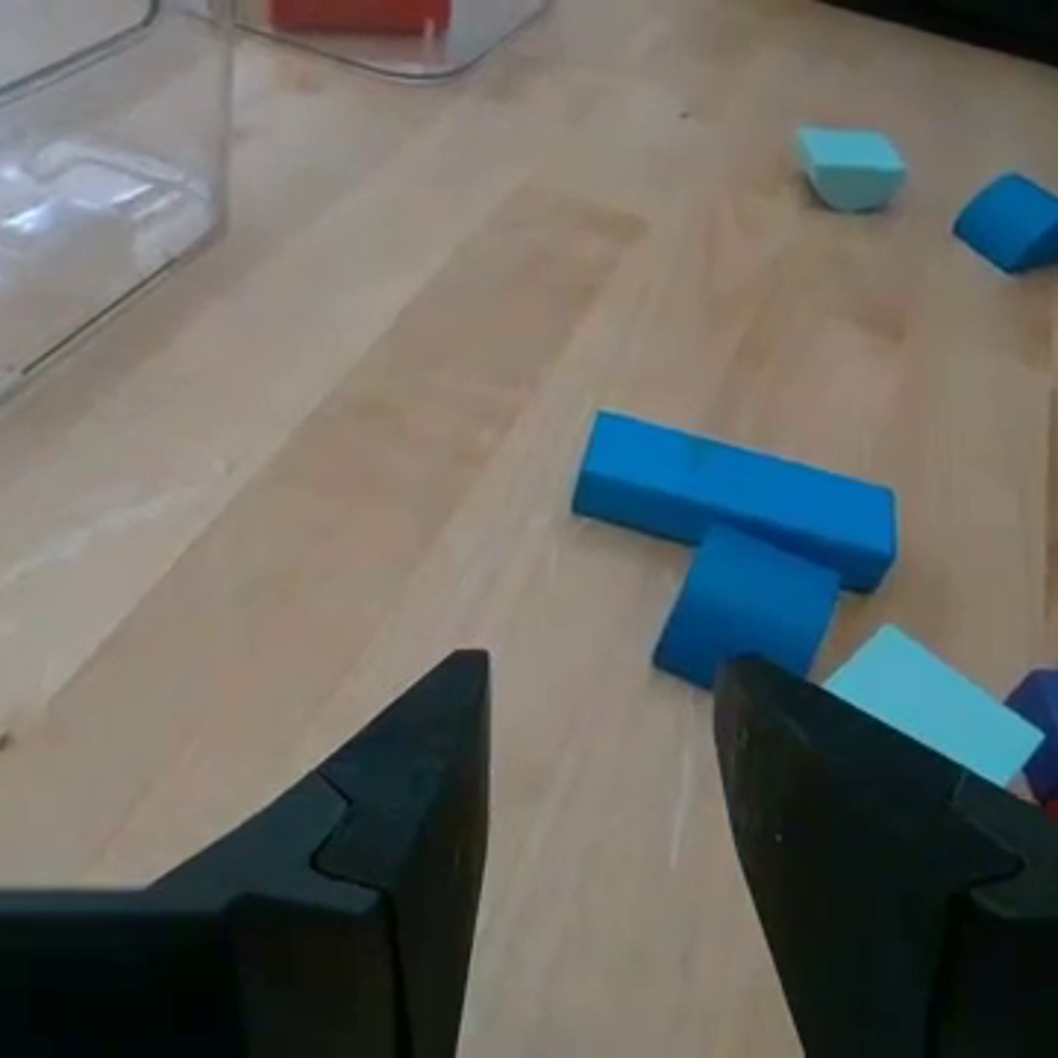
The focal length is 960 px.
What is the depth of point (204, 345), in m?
0.257
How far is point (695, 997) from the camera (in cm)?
16.0
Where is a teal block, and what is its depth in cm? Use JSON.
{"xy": [894, 677], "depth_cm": 18.8}
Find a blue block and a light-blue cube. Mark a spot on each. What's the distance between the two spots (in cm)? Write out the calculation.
Blue block: at (671, 483), depth ≈ 22.3 cm
Light-blue cube: at (847, 160), depth ≈ 34.6 cm
Offset in the image plane ≈ 15.2 cm
Depth offset = 34.6 - 22.3 = 12.3 cm
Distance = √(offset in the image plane² + depth offset²) = √(15.2² + 12.3²) = 19.6 cm
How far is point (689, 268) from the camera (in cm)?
31.4
